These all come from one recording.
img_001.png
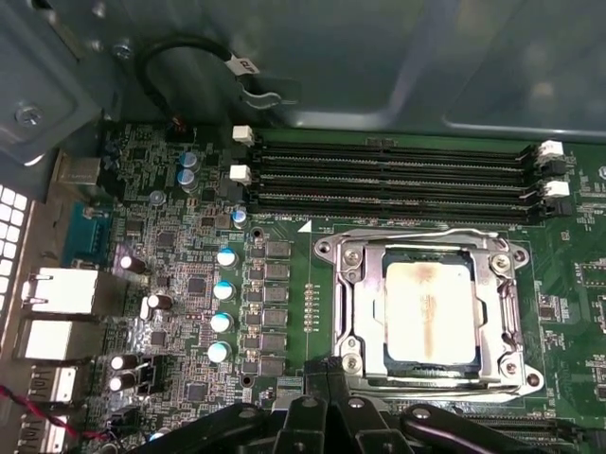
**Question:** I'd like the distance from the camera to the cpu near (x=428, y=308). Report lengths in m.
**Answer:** 0.164

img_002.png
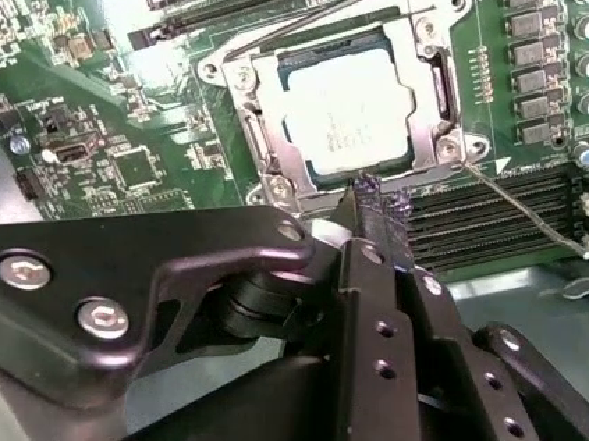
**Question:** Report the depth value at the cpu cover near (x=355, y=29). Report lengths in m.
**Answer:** 0.199

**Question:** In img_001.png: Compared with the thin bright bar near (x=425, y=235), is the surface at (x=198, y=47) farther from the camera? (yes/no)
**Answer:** no

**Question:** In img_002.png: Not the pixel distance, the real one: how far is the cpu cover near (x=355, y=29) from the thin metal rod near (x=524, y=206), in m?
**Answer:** 0.101

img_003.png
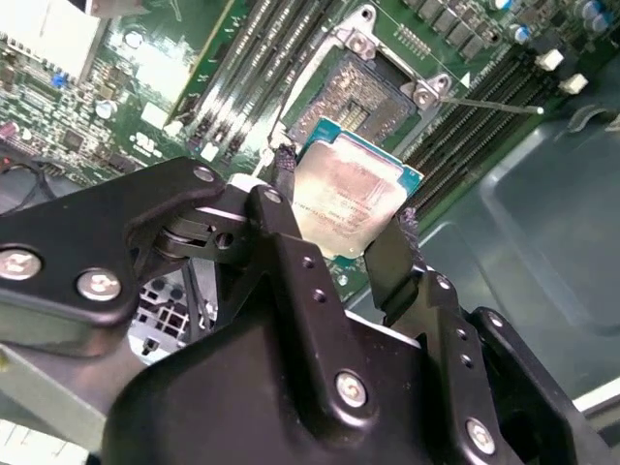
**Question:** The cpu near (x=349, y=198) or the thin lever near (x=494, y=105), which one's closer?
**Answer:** cpu

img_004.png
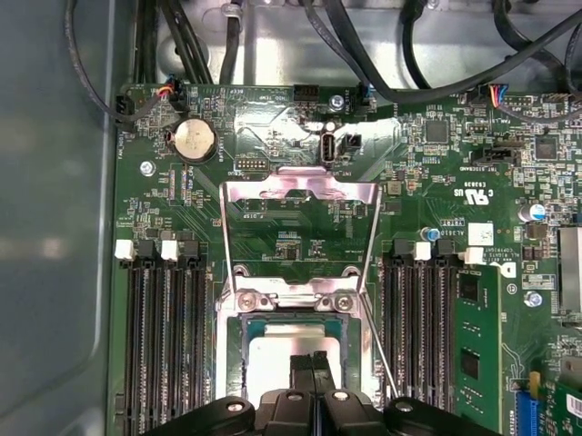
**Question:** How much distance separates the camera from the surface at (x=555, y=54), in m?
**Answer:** 0.187

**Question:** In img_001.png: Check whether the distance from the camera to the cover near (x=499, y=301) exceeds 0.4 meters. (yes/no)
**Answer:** no

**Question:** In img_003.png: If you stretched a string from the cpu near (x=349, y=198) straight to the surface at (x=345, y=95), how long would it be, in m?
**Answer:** 0.094

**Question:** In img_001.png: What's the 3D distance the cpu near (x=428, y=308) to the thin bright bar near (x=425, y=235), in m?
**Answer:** 0.033

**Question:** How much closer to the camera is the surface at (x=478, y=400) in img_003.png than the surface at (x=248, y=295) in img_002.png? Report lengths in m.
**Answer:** 0.031

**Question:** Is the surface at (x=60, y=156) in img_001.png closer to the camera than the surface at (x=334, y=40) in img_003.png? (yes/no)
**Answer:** yes

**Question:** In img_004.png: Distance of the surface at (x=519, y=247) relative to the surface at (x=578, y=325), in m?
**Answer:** 0.049

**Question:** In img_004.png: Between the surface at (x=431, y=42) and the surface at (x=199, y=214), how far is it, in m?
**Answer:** 0.160

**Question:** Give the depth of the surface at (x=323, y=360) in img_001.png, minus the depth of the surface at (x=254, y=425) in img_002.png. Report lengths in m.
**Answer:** 0.084

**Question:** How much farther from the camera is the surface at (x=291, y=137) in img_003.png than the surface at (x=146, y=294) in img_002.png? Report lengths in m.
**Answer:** 0.148

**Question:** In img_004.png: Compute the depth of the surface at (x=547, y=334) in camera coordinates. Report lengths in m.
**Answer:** 0.180

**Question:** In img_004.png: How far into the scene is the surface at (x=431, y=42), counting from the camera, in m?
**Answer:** 0.202

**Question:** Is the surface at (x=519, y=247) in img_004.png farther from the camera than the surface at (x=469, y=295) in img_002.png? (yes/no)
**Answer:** no

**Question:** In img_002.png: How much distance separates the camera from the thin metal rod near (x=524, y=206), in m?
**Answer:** 0.228

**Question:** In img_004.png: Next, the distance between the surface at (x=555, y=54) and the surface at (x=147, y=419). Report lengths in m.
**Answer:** 0.276

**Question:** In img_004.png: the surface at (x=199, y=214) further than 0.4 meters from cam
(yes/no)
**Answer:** no

